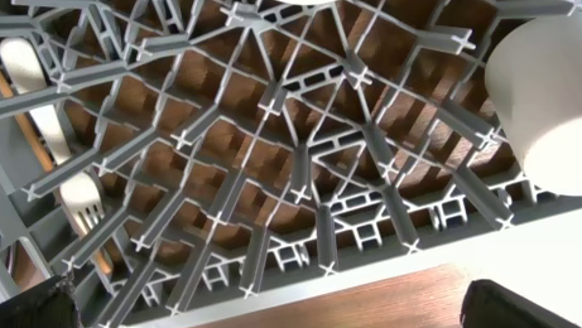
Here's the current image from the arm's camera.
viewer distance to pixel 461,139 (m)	0.317
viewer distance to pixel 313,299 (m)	0.380
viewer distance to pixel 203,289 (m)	0.358
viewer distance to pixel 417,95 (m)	0.293
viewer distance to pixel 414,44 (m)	0.289
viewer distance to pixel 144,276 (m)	0.341
